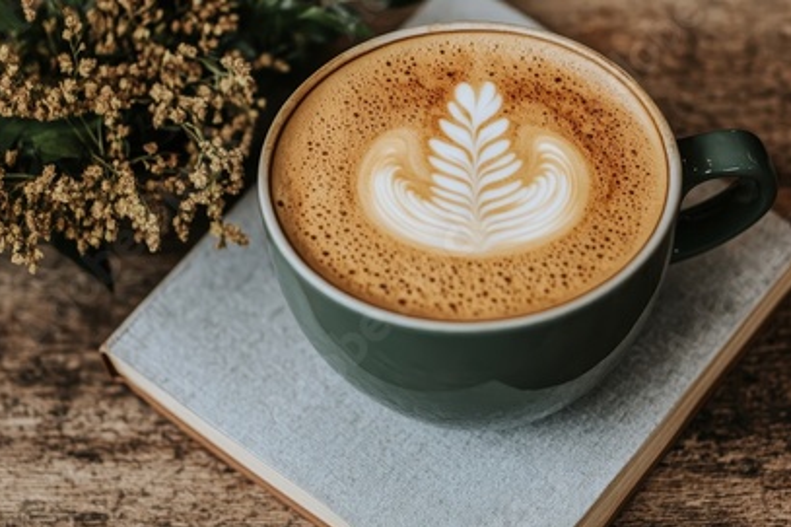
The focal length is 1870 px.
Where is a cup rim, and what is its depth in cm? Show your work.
Pixel: (500, 321)
Edges: (259, 193), (679, 181)
Apparent size = √((679 − 259)² + (193 − 181)²) = 420 px
Actual size ≈ 10.8 cm
Distance from the camera = focal length × actual size ÷ apparent size = 1870 × 10.8 ÷ 420 = 48.1 cm
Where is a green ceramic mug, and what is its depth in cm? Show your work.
Pixel: (512, 343)
Edges: (271, 234), (768, 207)
Apparent size = √((768 − 271)² + (234 − 207)²) = 498 px
Actual size ≈ 13.0 cm
Distance from the camera = focal length × actual size ÷ apparent size = 1870 × 13.0 ÷ 498 = 48.8 cm
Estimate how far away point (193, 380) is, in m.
0.544
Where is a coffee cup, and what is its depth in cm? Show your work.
Pixel: (484, 218)
Edges: (271, 234), (772, 195)
Apparent size = √((772 − 271)² + (234 − 195)²) = 503 px
Actual size ≈ 13.2 cm
Distance from the camera = focal length × actual size ÷ apparent size = 1870 × 13.2 ÷ 503 = 49.1 cm
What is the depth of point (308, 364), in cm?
54.6
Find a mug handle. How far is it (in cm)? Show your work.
Pixel: (727, 201)
Edges: (692, 255), (745, 131)
Apparent size = √((745 − 692)² + (255 − 131)²) = 135 px
Actual size ≈ 3.6 cm
Distance from the camera = focal length × actual size ÷ apparent size = 1870 × 3.6 ÷ 135 = 49.9 cm
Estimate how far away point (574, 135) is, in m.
0.503
